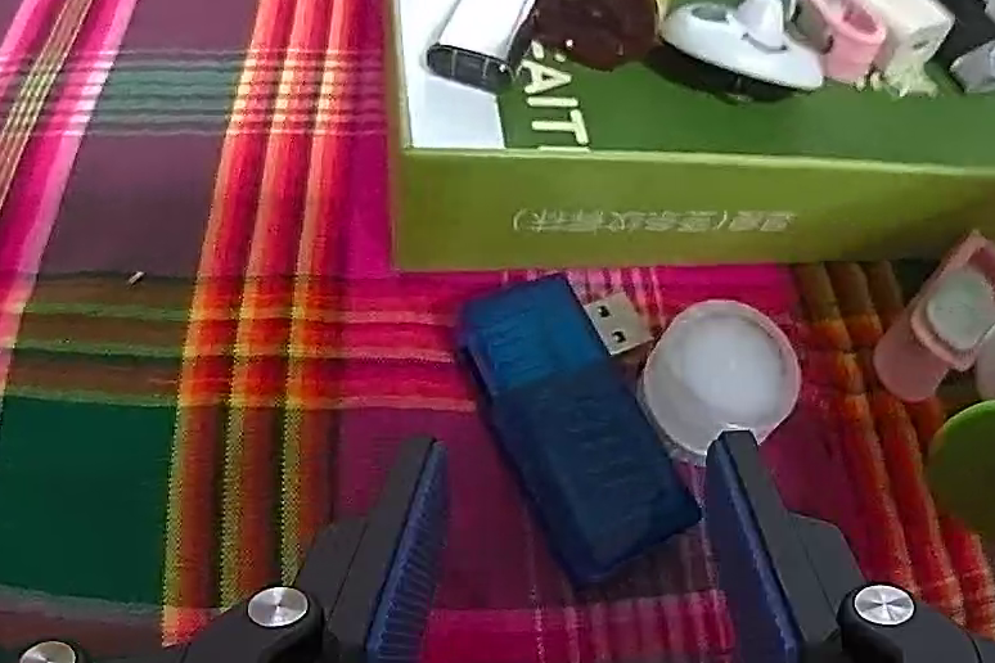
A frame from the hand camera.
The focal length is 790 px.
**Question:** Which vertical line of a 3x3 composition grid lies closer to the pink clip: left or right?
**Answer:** right

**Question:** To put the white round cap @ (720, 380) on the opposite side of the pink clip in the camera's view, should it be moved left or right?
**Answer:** right

